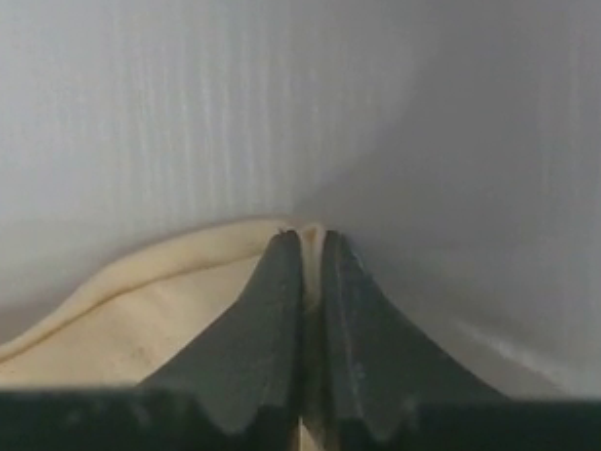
Q: Which is nearer to us in this shot, the shirt seen at <84, 328> or the surface at <287, 200>? Reply in plain English.
A: Between the shirt seen at <84, 328> and the surface at <287, 200>, the one closer to the camera is the surface at <287, 200>.
Q: Please tell me the depth of the surface at <574, 241> as seen from the camera. Reply in plain English.
A: From the viewpoint of this photo, the surface at <574, 241> is 14cm away.
Q: In this picture, how far from the camera is the surface at <41, 223>? Reply in plain English.
A: The camera depth at the surface at <41, 223> is 18cm.
Q: If I'm looking through this camera, how far away is the surface at <391, 233>? Reply in plain English.
A: Seen from the camera, the surface at <391, 233> lies at a depth of 15cm.
Q: Based on this photo, what's the distance between the shirt seen at <84, 328> and the surface at <391, 233>? Reply in plain English.
A: As the crow flies, the shirt seen at <84, 328> to the surface at <391, 233> is 8cm.
